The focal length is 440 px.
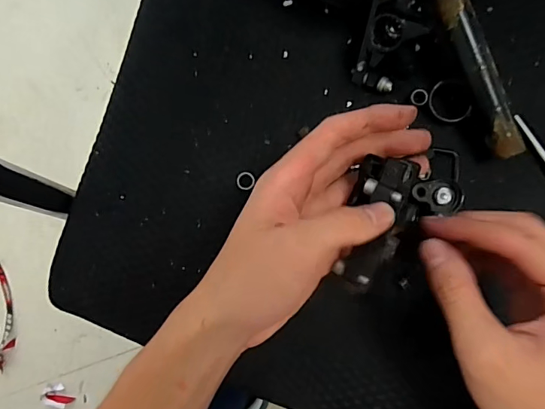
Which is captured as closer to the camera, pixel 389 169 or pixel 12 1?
pixel 389 169

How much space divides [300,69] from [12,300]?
0.797m

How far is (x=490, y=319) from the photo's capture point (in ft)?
0.703

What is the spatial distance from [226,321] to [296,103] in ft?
0.640

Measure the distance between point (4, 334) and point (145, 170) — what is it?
0.705 m

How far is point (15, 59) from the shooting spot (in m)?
0.884

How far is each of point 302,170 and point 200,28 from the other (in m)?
0.190

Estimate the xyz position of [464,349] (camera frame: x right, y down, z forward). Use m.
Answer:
(0.092, 0.070, 0.212)

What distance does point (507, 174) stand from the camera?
323 mm

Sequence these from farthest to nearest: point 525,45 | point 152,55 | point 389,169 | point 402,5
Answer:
point 152,55 → point 525,45 → point 402,5 → point 389,169

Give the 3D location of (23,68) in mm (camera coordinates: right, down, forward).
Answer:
(-515, -280, 886)

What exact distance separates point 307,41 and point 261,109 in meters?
0.065

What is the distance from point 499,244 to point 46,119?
0.897 m

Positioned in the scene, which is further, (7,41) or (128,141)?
(7,41)

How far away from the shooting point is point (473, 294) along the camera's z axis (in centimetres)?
21.7

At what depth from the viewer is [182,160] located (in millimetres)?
348

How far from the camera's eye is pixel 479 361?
206 millimetres

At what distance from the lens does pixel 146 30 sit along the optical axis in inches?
14.43

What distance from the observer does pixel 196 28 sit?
353mm

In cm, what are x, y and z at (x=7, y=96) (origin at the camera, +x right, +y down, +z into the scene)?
(-54.7, -22.2, 88.4)

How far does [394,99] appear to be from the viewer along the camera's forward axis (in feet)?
1.128

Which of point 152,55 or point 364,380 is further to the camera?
point 152,55

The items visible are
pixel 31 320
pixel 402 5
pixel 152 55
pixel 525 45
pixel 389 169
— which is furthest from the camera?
pixel 31 320
